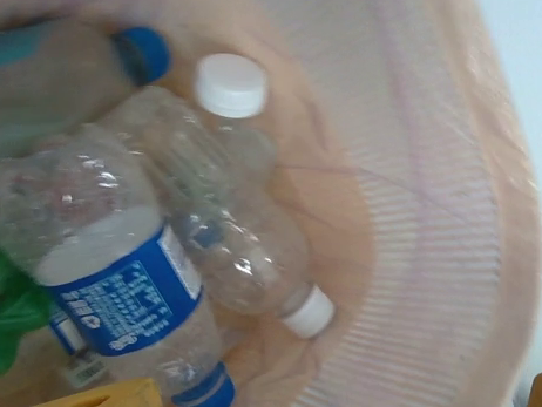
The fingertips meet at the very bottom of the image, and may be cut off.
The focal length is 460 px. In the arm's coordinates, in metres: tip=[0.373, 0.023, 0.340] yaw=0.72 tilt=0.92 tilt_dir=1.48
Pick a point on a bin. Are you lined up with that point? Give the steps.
Bin: pixel (434, 238)
Spot straight below the gripper: (123, 344)
Gap right in the picture ≈ 0.158 m
Gap up in the picture ≈ 0.050 m
Picture right, in the arm's axes = (cos(yaw), sin(yaw)) = (cos(0.72), sin(0.72)) = (0.752, 0.659)
Picture up, in the arm's axes = (-sin(yaw), cos(yaw)) = (-0.659, 0.752)
Move = gap right × picture right + gap up × picture up = 0.158 × (0.752, 0.659) + 0.050 × (-0.659, 0.752) = (0.086, 0.142) m
Target = tip + move = (0.373, 0.023) + (0.086, 0.142) = (0.459, 0.165) m
Distance to move = √(0.086² + 0.142²) = 0.166 m
Lined up (within 0.02 m)? 0.166 ≥ 0.02, so no
